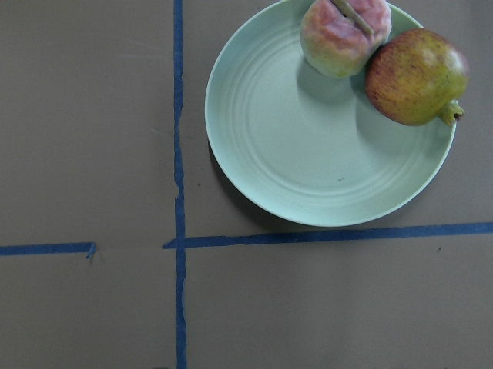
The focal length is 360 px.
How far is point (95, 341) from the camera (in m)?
0.354
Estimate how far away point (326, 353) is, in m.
0.328
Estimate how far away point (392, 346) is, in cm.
32.3
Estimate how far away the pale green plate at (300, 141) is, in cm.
33.4
